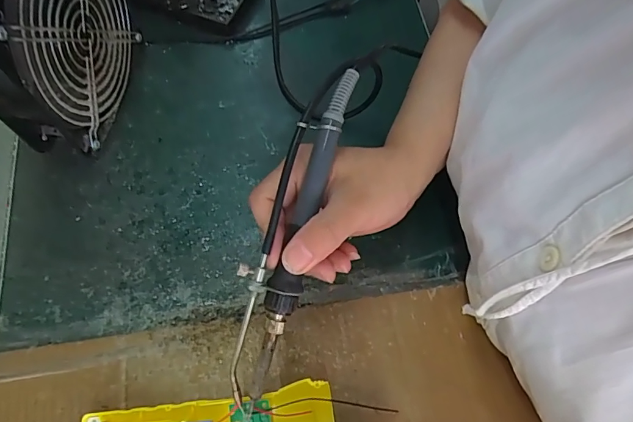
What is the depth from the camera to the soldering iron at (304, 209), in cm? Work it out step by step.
Opposite edges: (337, 82), (247, 421)
Actual span parallel to the image plane ≈ 20.6 cm
Apparent span = sqrt((337 - 247)^2 + (421 - 82)^2) = 351 px
Focal length ≈ 430 px
Depth = focal length * actual span / apparent span = 430 * 20.6 / 351 = 25.2 cm
